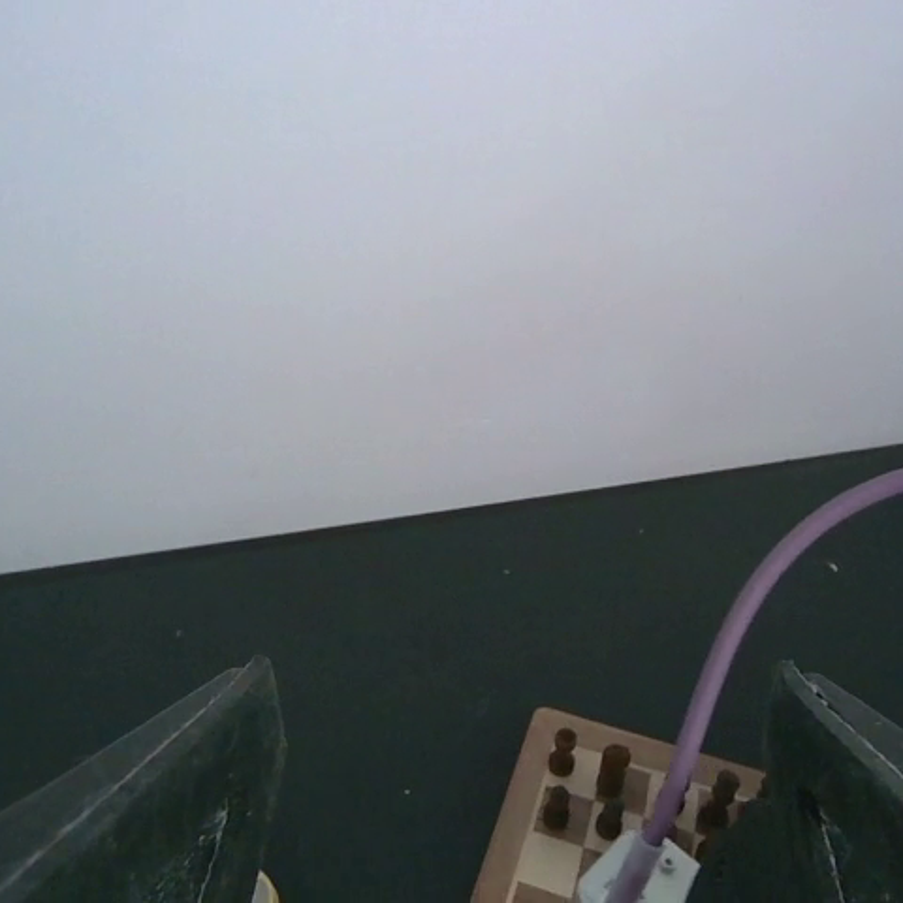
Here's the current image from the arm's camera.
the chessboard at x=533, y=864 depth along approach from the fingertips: 0.200 m.
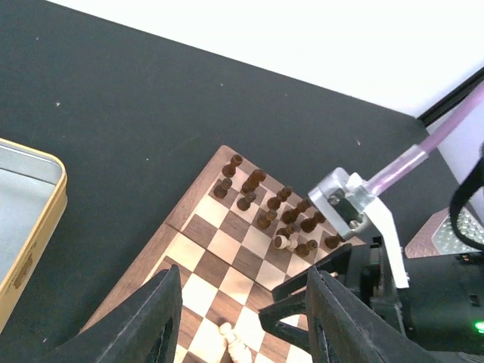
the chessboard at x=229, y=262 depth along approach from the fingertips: 0.171 m.
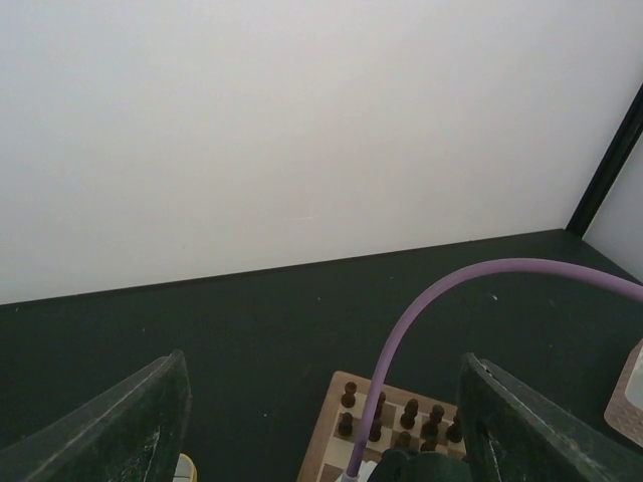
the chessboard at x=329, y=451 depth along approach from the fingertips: 0.205 m.
